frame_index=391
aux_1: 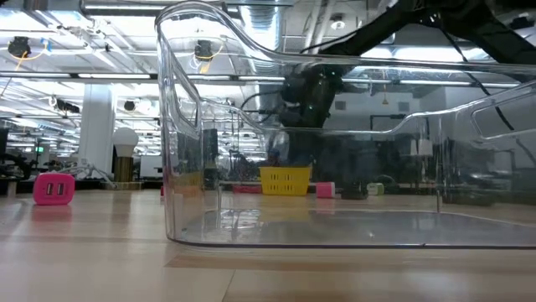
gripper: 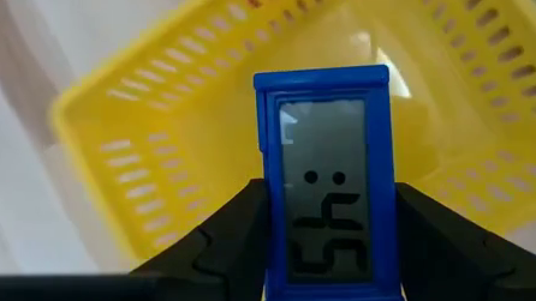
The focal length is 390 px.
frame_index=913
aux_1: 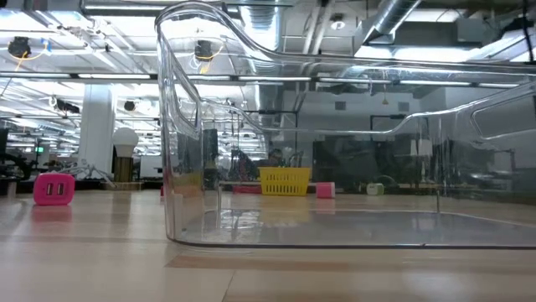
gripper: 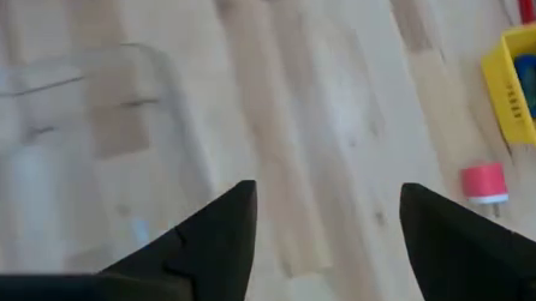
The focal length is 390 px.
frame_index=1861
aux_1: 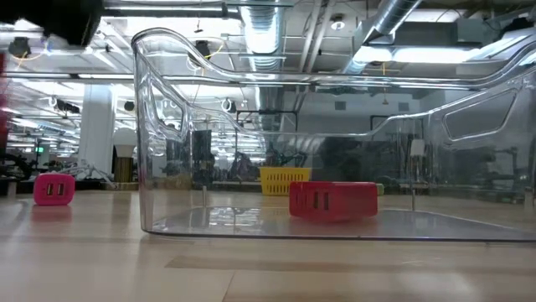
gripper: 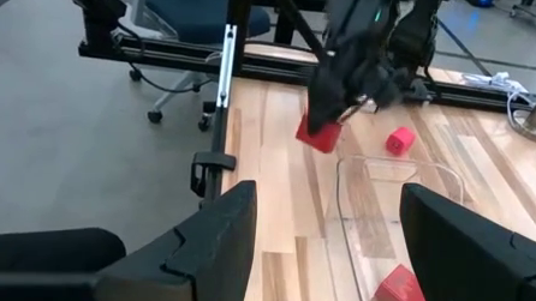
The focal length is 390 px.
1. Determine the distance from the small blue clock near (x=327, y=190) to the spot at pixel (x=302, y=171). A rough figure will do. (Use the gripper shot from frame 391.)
8 mm
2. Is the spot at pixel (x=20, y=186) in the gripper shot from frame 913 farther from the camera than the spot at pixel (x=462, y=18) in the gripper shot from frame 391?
Yes
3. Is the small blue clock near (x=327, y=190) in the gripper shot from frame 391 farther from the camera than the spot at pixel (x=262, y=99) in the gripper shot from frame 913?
No
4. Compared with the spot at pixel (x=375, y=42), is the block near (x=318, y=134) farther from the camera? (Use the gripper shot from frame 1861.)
Yes
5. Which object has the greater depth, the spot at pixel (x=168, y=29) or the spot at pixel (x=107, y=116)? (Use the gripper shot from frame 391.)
The spot at pixel (x=107, y=116)
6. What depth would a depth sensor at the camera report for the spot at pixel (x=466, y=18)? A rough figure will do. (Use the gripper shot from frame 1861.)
4269 mm
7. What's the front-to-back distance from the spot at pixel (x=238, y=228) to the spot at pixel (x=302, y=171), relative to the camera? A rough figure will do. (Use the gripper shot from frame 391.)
21 mm
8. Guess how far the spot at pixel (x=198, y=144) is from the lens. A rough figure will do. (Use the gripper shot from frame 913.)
363 mm
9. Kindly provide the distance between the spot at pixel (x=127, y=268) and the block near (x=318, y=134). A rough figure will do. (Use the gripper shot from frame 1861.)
525 mm
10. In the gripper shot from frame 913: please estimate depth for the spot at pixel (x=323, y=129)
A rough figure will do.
373 mm
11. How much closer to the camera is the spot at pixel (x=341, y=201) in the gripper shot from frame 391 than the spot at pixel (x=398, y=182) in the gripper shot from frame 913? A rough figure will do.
279 mm
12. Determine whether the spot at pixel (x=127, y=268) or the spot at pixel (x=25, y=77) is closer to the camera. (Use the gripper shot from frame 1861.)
The spot at pixel (x=127, y=268)
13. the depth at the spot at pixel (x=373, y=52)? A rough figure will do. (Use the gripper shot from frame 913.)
385 mm
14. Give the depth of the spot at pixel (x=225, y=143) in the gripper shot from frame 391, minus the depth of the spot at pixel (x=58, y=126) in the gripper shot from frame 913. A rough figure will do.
-169 mm
